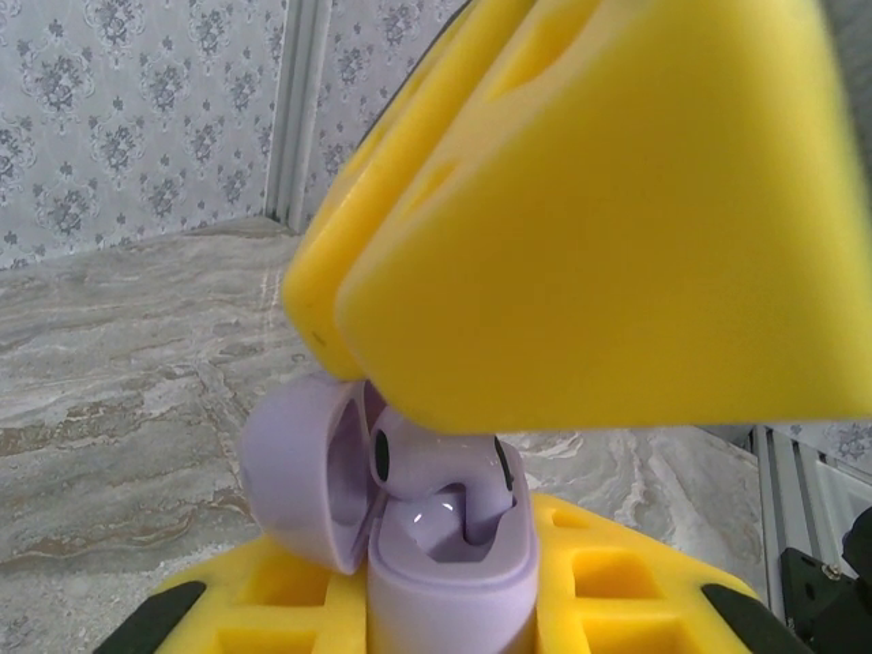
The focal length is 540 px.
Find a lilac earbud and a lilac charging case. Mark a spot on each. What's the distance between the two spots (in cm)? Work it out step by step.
Lilac earbud: pixel (416, 462), depth ≈ 6.6 cm
Lilac charging case: pixel (443, 593), depth ≈ 5.4 cm
Offset across the image ≈ 1.1 cm
Depth offset = 6.6 - 5.4 = 1.2 cm
Straight-line distance = √(offset across the image² + depth offset²) = √(1.1² + 1.2²) = 1.6 cm
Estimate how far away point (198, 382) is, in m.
0.442
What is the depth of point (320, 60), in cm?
74.3
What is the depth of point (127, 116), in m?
0.578
